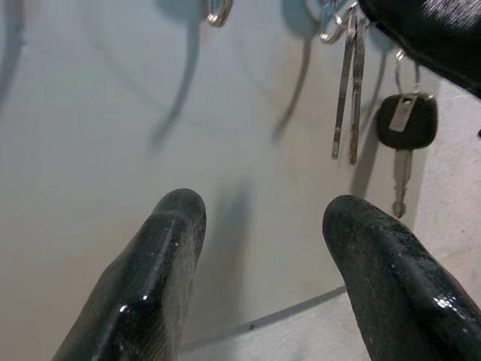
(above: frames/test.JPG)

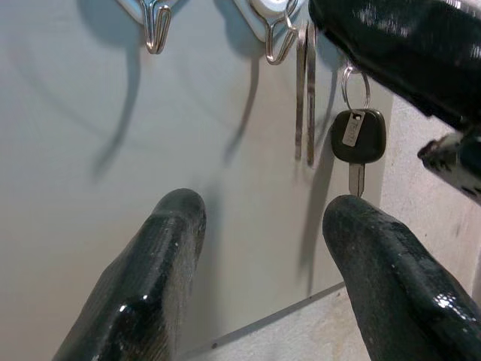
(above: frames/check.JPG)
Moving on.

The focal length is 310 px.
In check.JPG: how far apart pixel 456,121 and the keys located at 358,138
~0.10m

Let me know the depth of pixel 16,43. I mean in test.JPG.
~0.10m

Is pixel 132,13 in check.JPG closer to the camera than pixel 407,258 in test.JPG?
No

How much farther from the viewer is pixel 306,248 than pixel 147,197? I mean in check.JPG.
~0.07m

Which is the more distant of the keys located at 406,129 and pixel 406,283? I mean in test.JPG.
The keys located at 406,129

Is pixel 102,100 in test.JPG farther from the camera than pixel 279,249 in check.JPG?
No

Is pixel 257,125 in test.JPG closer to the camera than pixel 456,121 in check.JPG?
No

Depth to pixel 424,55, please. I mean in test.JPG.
~0.10m

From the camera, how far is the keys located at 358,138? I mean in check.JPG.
~0.19m

